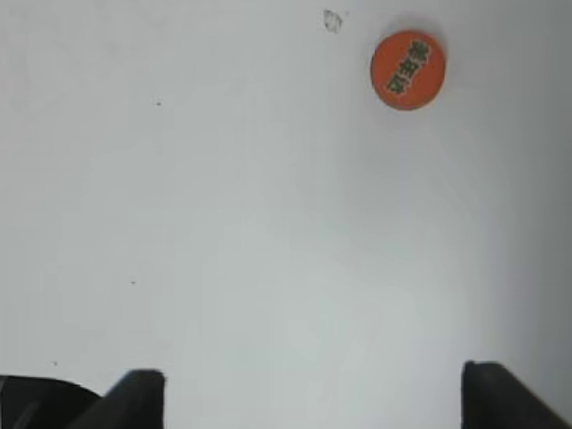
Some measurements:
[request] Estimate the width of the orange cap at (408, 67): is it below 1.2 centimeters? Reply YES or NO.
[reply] NO
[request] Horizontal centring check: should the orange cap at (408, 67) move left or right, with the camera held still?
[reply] left
